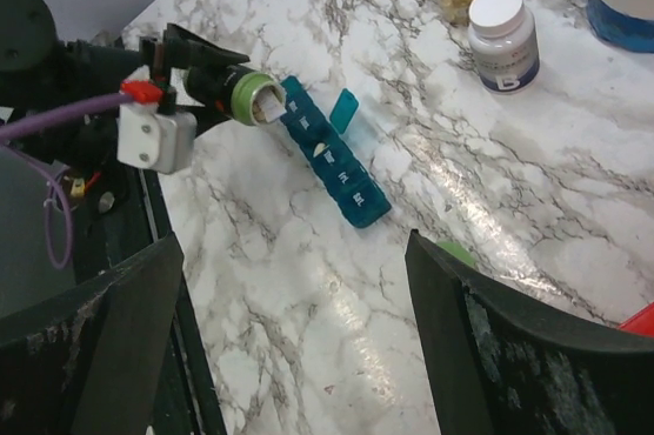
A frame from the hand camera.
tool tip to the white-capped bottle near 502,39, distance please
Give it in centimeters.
about 28.8 cm
